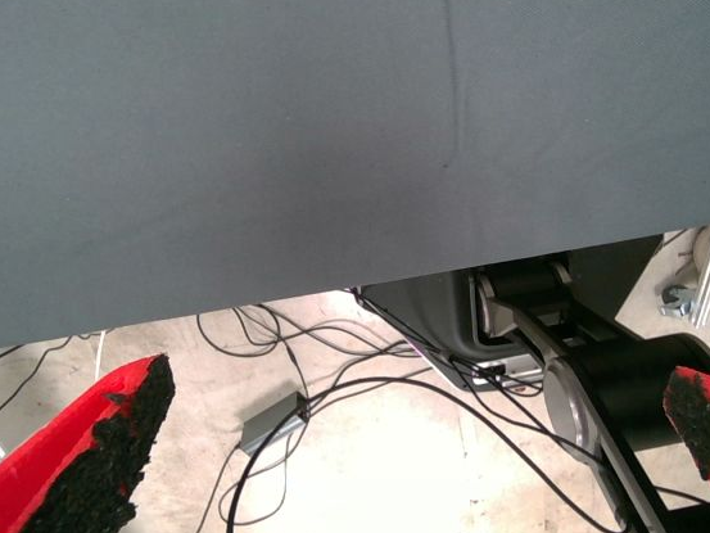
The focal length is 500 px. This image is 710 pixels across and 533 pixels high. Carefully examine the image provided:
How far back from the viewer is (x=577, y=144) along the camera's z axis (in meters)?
0.272

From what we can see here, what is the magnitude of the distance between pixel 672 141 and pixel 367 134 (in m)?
0.174

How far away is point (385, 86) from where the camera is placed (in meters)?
0.250

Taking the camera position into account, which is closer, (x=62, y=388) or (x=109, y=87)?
(x=109, y=87)

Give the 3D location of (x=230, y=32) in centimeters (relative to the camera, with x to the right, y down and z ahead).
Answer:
(-5.8, -10.9, 23.4)

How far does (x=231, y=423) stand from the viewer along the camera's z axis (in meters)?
1.411

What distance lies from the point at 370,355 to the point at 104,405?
1.260 metres

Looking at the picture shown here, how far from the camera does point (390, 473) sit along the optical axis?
5.072 ft

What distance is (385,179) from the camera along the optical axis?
27.4cm

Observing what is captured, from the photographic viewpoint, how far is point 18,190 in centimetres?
26.4

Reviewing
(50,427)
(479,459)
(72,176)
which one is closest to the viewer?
(50,427)

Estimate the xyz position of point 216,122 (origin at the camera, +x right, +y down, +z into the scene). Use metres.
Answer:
(-0.070, -0.072, 0.254)

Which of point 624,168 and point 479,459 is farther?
point 479,459

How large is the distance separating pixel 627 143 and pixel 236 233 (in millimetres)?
225

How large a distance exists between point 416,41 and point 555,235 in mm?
142

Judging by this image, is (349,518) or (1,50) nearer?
(1,50)

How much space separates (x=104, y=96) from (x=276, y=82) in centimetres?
8.3

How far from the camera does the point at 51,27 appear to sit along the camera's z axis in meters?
0.229

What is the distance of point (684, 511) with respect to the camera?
42.0 cm

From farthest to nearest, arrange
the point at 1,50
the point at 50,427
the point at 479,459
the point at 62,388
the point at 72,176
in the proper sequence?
the point at 479,459 > the point at 62,388 > the point at 72,176 > the point at 1,50 > the point at 50,427

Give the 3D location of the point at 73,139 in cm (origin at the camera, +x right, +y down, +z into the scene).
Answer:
(-14.0, -6.3, 25.3)

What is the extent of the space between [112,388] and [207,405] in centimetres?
138.9

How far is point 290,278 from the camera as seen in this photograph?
0.983 feet
